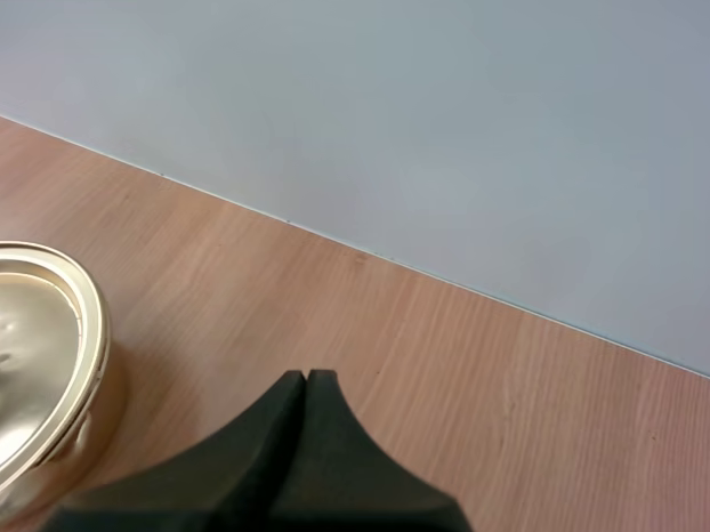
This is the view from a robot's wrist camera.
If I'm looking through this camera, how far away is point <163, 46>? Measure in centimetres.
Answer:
28.0 centimetres
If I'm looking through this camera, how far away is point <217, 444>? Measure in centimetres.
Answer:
7.3 centimetres
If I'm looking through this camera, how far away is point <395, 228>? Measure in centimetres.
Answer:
32.1 centimetres
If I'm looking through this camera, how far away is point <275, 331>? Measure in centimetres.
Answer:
32.2 centimetres
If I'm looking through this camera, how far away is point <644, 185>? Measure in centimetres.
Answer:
20.6 centimetres
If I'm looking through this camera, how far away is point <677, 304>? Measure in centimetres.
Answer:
25.4 centimetres
